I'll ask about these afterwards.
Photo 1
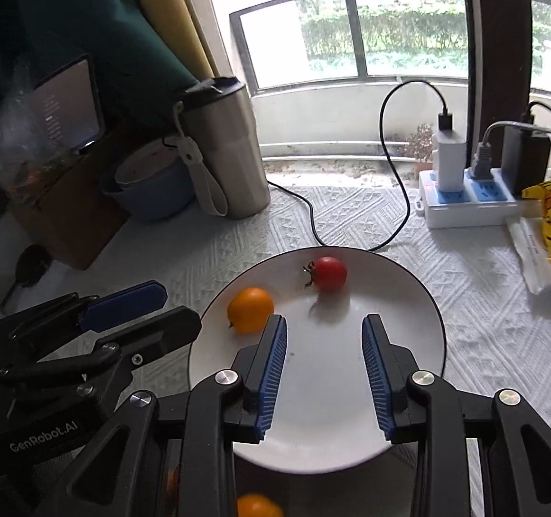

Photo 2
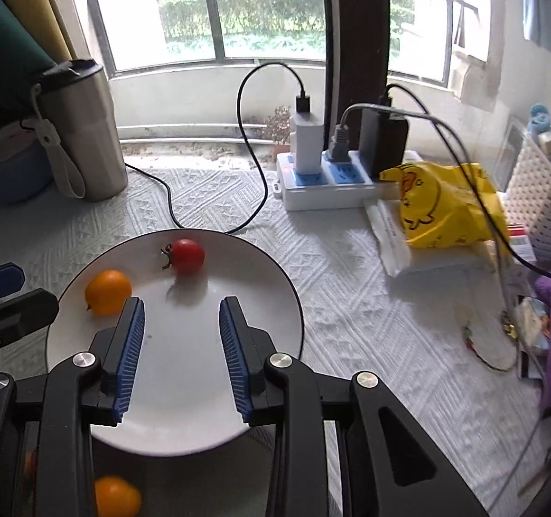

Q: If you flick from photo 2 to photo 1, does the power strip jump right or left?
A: right
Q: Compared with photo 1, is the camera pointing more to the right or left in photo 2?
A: right
